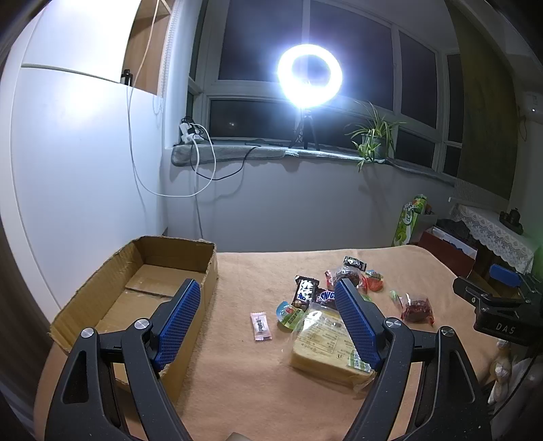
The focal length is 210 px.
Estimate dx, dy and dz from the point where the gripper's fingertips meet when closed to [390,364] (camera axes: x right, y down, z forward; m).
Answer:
(0.041, 0.011, -0.082)

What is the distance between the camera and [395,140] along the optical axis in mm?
1459

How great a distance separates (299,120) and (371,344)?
5.041ft

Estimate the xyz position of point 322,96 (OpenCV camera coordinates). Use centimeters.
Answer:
(22.6, -52.2, 71.1)

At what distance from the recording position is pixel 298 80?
68.2 cm

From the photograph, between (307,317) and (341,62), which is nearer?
(307,317)

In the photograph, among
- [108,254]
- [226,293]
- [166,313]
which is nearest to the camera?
[166,313]

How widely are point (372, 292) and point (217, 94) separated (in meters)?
1.449

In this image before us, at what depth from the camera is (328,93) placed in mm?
701

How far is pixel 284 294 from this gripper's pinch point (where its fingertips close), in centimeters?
20.9

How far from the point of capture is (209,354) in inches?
8.22

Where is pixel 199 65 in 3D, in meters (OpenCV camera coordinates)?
(-0.462, -1.100, 1.068)

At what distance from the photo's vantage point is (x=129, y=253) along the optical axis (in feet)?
1.013

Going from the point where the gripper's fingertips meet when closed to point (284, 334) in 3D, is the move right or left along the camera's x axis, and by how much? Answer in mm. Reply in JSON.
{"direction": "right", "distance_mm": 24}

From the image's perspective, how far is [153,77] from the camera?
527 millimetres

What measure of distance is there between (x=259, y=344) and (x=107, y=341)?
0.690ft

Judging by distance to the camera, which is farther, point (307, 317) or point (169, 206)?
point (169, 206)

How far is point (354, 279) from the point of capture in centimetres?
33.3

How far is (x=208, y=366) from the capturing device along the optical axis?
0.193 meters

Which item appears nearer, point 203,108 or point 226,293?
point 226,293

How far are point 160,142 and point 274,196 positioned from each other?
18.87 inches

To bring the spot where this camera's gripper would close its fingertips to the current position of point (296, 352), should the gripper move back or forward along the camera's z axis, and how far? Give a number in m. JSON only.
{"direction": "forward", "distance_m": 0.061}

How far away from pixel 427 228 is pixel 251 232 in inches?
34.04

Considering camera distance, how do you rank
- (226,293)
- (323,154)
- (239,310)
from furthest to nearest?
(323,154), (226,293), (239,310)

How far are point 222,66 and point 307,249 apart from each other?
1329 mm

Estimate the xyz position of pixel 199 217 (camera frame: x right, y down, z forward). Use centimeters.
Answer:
(-26.6, -3.1, 79.7)

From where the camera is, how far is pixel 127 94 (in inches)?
14.07
